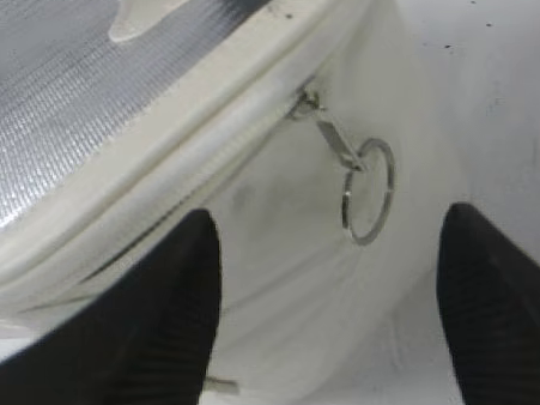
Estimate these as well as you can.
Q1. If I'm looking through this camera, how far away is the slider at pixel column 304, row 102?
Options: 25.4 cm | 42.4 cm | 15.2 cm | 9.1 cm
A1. 15.2 cm

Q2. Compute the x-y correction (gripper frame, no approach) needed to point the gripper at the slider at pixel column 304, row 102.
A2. 0.6 cm left / 1.7 cm up

